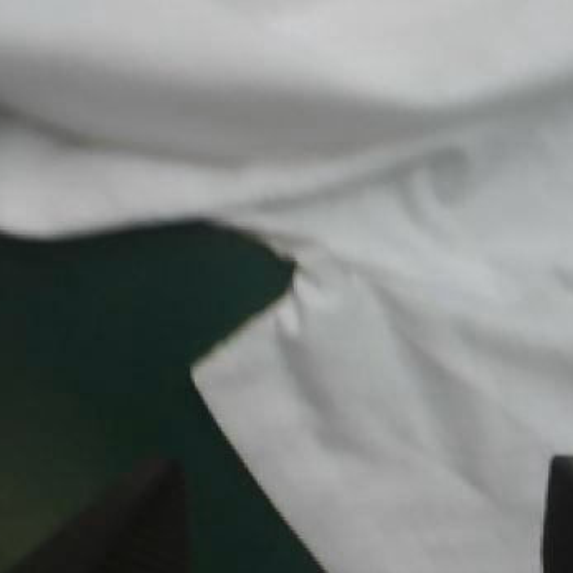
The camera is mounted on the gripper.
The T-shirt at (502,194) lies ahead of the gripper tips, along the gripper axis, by 0.178 m.
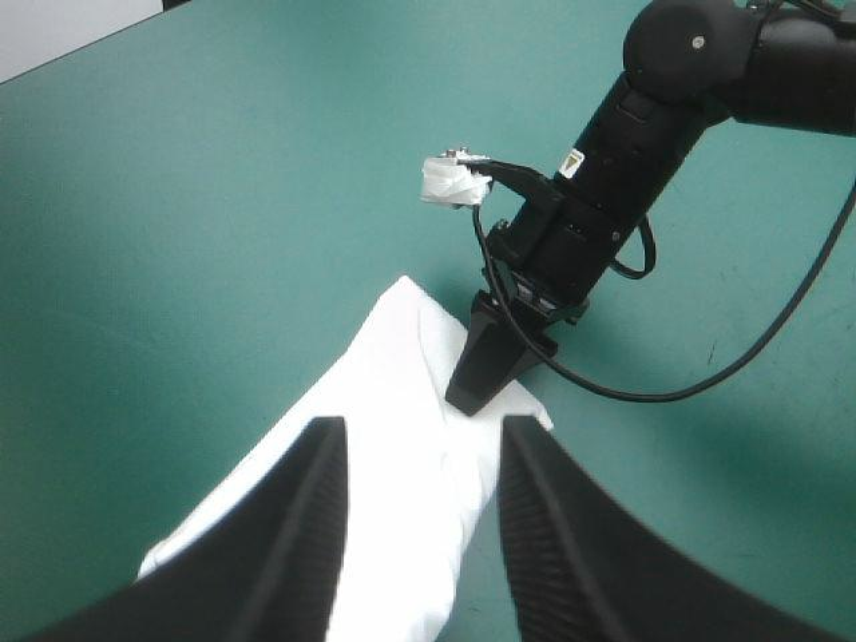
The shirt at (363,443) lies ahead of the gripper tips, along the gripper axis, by 0.270 m.
